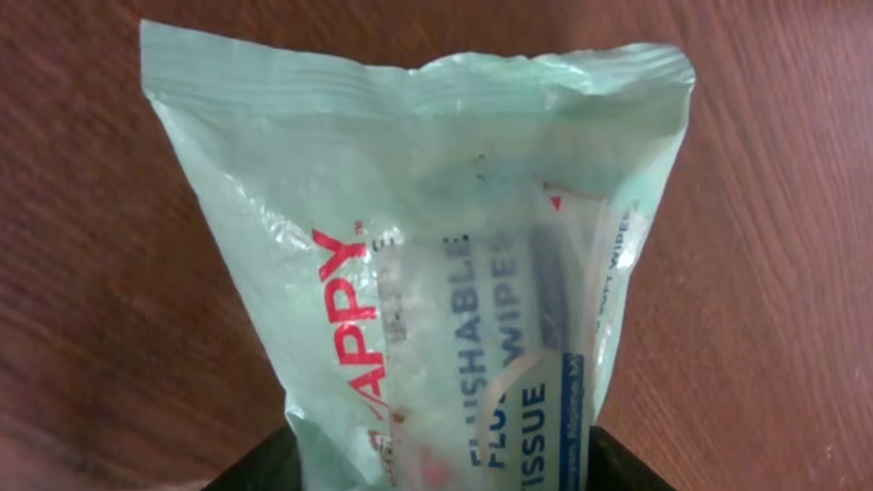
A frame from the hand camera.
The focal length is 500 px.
Judging by the wrist camera, the tool tip reaches alignment with the packet by moving up.
